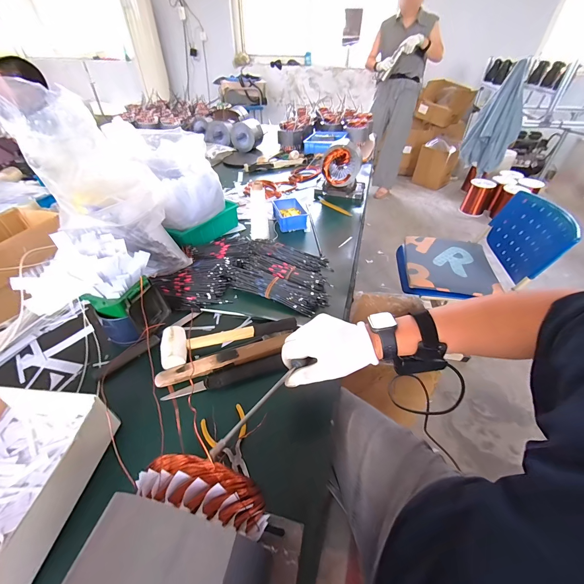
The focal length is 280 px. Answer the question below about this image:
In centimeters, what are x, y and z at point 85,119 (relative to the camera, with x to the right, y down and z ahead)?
(-57.0, -47.8, 76.9)

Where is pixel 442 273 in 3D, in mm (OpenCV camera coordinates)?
(685, -83, 1269)

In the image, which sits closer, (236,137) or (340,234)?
(340,234)

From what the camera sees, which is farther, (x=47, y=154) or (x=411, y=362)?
(x=47, y=154)

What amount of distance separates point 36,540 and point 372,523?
48.4 centimetres

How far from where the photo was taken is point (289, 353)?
394 millimetres

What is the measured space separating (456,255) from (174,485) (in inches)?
58.66

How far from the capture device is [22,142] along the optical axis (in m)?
0.663

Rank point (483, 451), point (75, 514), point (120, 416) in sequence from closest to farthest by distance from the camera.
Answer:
point (75, 514), point (120, 416), point (483, 451)

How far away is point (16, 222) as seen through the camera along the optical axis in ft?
2.331

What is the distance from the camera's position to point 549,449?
21.7cm

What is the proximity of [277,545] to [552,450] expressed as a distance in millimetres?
291

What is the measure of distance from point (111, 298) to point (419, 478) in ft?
2.101

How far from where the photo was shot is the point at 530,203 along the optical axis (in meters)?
1.260

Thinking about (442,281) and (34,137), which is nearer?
(34,137)

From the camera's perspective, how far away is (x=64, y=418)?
1.381ft

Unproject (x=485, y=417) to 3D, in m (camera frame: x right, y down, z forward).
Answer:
(0.867, 0.562, 1.249)

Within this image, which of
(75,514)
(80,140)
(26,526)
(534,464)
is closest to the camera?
(534,464)

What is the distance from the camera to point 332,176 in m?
1.117

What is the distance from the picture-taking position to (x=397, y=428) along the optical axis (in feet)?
1.915

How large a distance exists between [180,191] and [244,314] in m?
0.372

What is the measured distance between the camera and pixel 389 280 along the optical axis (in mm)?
2164

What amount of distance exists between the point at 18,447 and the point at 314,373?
0.426 meters
